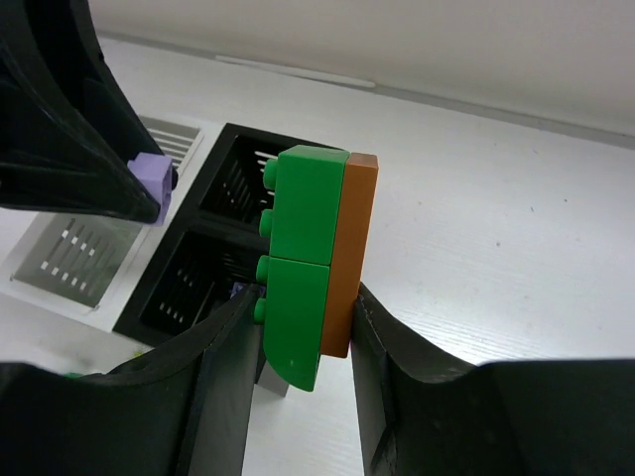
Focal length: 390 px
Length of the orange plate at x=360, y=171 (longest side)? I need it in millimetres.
66

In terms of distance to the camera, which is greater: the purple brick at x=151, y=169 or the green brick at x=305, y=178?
purple brick

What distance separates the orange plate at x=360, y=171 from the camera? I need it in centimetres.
11.0

